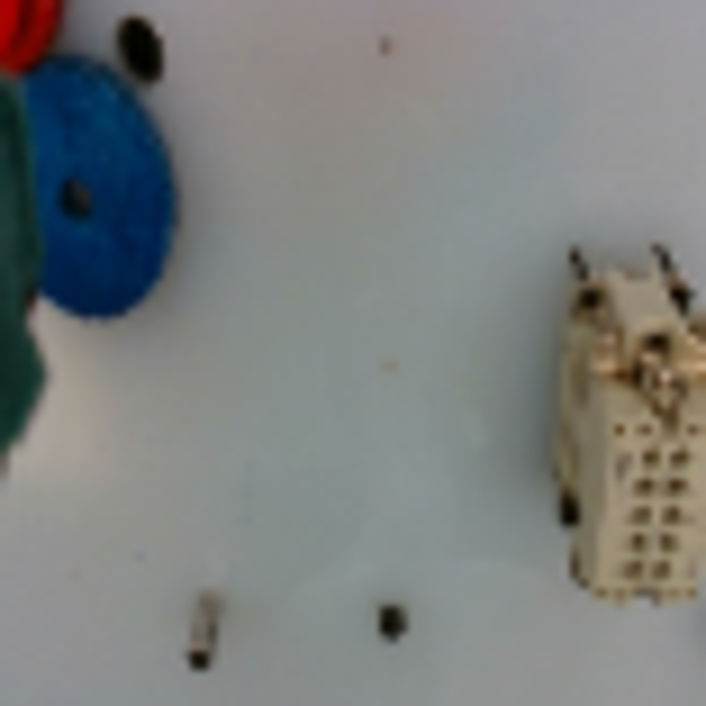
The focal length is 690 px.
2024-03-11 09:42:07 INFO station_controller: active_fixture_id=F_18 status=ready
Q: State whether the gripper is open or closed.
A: It isn't possible to tell, because no gripper fingers can be clearly made out in the photo.
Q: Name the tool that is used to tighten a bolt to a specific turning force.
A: A torque wrench is used to tighten a bolt to a specific turning force.
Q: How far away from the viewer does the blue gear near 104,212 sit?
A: ~273 mm
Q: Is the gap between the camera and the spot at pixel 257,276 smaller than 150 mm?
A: no
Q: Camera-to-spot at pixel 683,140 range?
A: ~245 mm
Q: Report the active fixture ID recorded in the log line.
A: The active fixture ID is F_18.
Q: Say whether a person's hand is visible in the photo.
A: No, there is no hand in view.
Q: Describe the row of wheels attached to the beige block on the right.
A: The beige block has no row of wheels; its face has rows of small dark holes.
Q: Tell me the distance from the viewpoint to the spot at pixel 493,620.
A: ~299 mm
